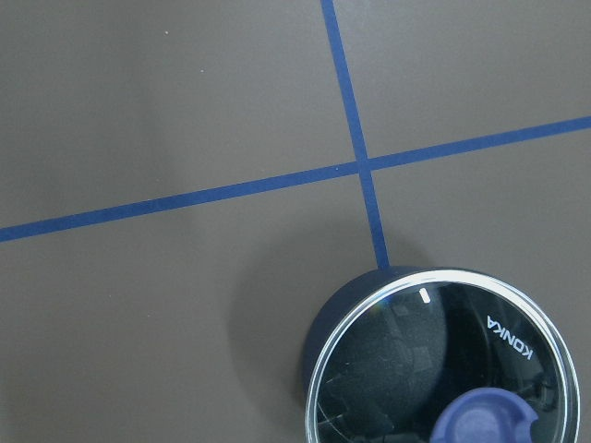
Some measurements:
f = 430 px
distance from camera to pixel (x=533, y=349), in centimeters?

28.8

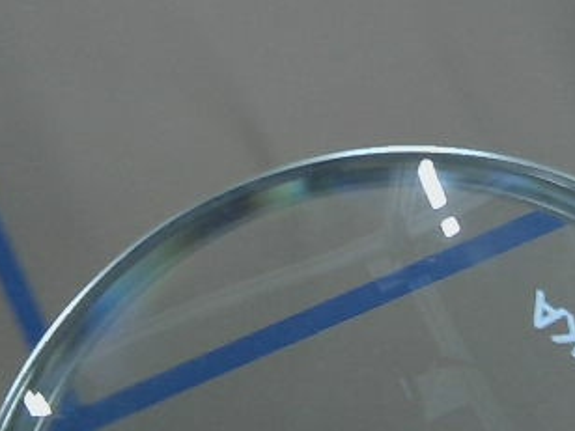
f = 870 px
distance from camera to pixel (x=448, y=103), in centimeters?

33.7

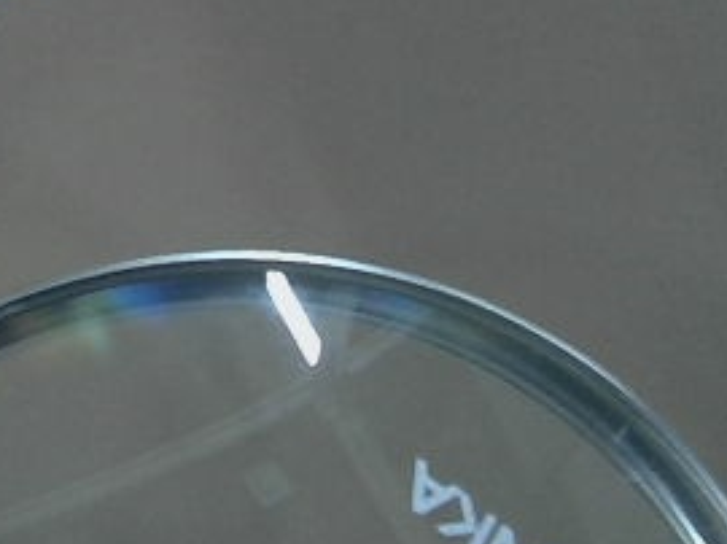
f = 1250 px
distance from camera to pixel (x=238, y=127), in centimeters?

24.1

